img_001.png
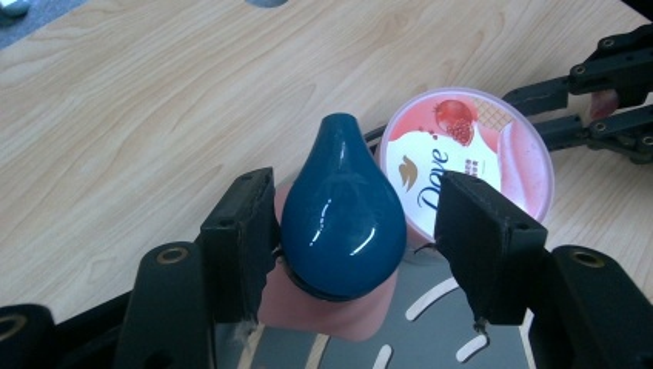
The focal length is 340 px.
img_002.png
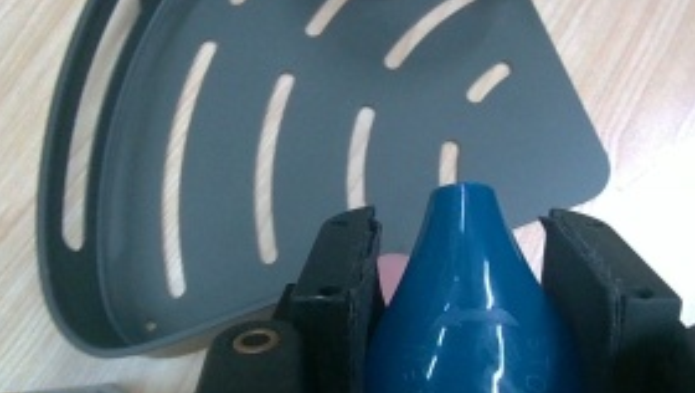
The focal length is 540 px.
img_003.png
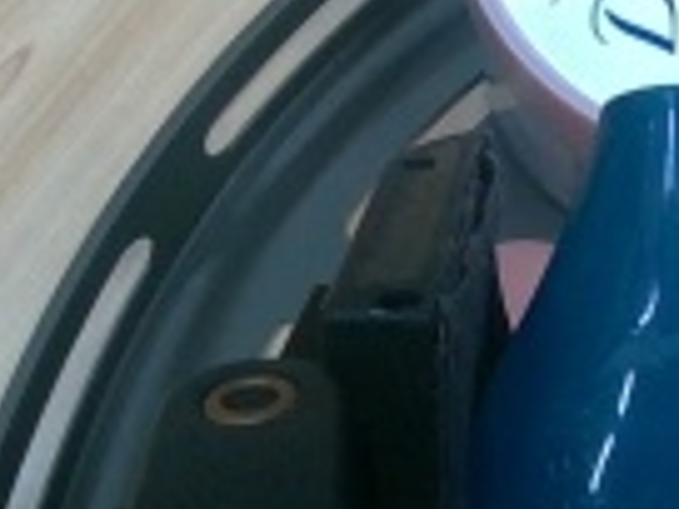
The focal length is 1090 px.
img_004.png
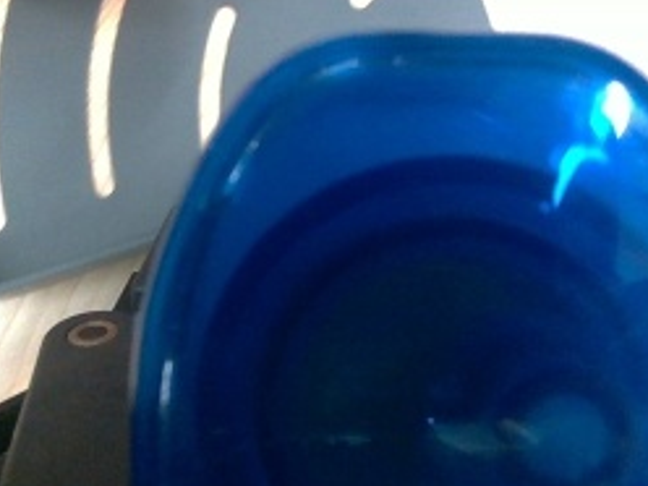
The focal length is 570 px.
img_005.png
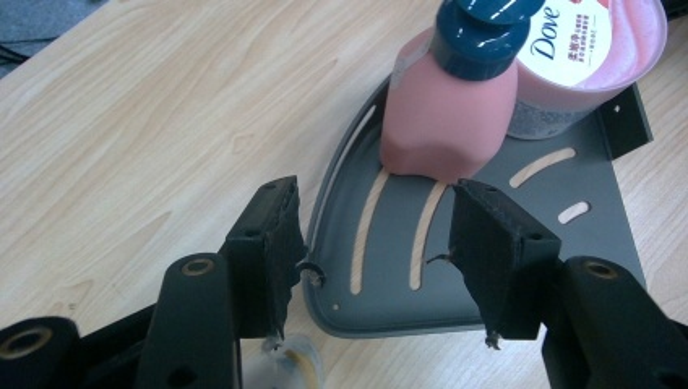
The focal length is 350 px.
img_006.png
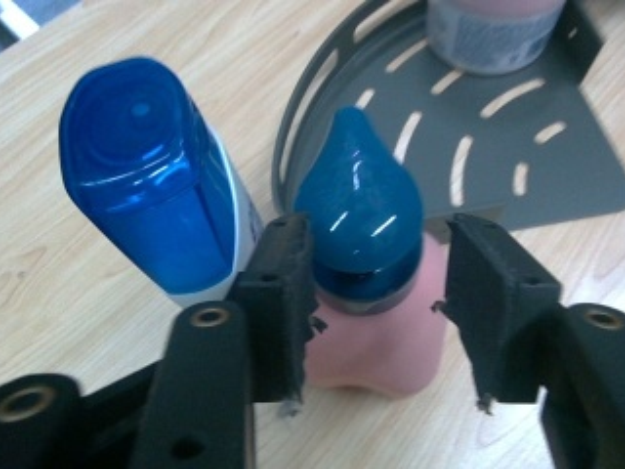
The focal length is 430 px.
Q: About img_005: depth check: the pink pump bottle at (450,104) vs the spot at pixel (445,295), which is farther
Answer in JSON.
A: {"result": "spot at pixel (445,295)"}
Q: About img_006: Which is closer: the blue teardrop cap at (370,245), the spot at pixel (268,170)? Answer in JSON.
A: {"result": "blue teardrop cap at (370,245)"}
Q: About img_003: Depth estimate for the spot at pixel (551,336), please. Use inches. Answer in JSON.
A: {"result_in": 3.5}
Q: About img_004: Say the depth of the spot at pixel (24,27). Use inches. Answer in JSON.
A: {"result_in": 7.6}
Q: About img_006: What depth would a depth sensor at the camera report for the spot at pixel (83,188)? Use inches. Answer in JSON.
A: {"result_in": 3.8}
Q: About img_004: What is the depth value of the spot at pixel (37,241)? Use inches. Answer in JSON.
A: {"result_in": 7.6}
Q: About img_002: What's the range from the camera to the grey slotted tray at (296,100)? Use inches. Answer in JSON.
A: {"result_in": 9.9}
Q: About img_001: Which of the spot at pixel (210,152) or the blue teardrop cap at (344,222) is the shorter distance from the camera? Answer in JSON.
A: {"result": "blue teardrop cap at (344,222)"}
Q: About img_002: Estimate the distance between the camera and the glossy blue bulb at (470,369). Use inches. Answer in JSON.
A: {"result_in": 3.1}
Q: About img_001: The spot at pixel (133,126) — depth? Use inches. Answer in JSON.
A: {"result_in": 9.8}
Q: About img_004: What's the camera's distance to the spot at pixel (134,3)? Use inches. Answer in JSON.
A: {"result_in": 7.8}
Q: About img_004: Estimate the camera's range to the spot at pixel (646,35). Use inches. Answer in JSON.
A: {"result_in": 8.7}
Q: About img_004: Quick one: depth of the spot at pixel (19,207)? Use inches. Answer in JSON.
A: {"result_in": 7.6}
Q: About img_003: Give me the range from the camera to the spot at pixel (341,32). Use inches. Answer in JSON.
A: {"result_in": 9.3}
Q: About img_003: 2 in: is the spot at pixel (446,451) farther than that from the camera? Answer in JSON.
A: {"result": true}
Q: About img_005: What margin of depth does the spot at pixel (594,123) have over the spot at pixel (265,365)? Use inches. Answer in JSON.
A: {"result_in": 1.5}
